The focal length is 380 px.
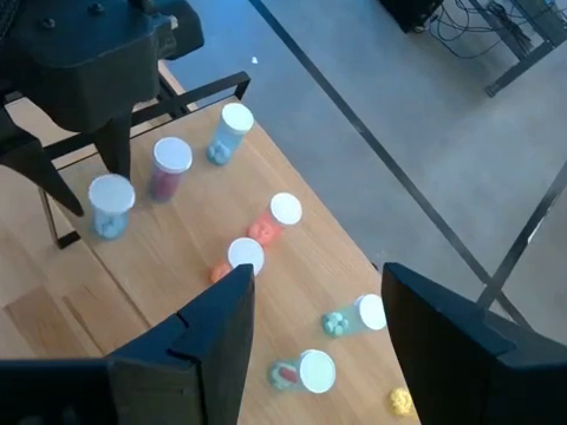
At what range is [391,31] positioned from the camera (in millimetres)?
2532

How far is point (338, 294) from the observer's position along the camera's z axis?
357 mm

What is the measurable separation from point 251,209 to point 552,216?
2.722 meters

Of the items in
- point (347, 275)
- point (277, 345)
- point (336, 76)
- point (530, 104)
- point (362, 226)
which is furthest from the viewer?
point (530, 104)

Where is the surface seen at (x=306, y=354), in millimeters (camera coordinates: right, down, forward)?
(15, 94, 253)

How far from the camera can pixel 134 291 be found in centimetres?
28.3

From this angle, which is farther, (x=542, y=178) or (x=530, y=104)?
(x=530, y=104)

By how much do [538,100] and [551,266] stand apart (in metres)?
1.504

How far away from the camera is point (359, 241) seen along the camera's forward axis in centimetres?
172.1

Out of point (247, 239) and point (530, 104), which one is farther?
point (530, 104)

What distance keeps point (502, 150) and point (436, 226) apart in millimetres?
986

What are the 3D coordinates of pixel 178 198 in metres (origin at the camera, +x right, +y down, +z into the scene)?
(-0.090, -0.012, 0.331)

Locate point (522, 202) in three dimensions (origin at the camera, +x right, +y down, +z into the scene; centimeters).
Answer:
(149.1, -6.2, 234.8)

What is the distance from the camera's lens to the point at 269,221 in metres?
0.302

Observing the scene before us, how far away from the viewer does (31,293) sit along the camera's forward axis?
38.1 centimetres

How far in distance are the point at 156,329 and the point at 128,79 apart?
0.138m

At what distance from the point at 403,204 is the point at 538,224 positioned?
1052mm

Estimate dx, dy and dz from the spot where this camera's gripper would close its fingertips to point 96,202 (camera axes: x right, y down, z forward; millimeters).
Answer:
(-127, -25, 126)

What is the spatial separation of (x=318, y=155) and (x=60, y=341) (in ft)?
5.111

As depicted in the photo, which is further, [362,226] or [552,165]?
[552,165]

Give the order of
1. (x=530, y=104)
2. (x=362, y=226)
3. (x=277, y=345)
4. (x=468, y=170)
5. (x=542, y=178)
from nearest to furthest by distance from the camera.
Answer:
(x=277, y=345) → (x=362, y=226) → (x=468, y=170) → (x=542, y=178) → (x=530, y=104)

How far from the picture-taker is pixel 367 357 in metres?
0.343

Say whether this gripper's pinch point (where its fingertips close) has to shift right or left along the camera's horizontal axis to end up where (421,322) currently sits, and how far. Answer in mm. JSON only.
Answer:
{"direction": "right", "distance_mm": 17}

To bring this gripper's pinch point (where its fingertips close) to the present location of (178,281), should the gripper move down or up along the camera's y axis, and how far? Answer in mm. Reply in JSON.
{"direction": "down", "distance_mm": 35}

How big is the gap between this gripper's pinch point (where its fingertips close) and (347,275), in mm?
270

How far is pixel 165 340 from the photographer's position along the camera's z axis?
2.50 inches

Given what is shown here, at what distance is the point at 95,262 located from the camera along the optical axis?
41.7 cm
